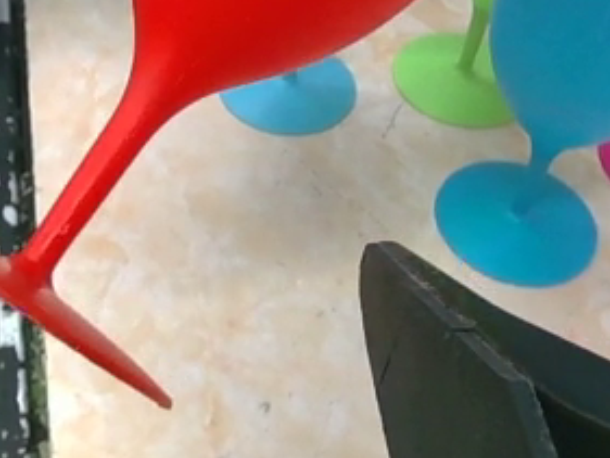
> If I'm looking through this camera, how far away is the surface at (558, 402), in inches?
~3.3 in
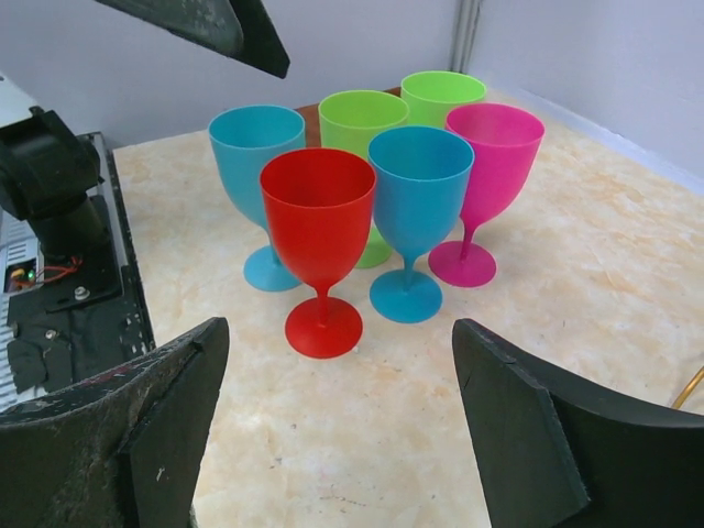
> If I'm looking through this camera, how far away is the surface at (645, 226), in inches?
~21.0 in
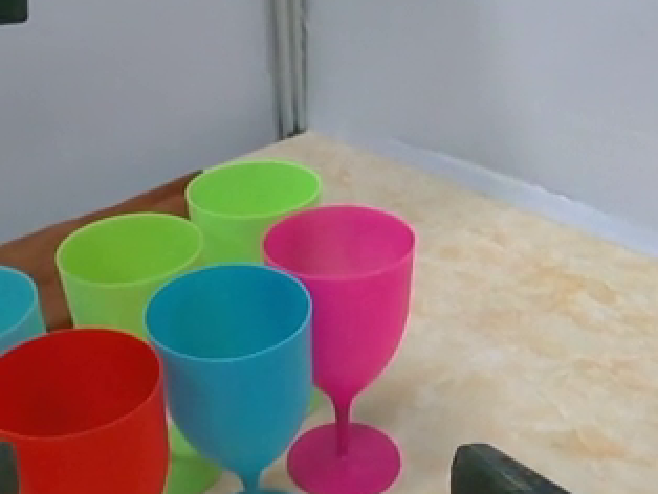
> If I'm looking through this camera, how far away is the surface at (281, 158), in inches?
~38.9 in
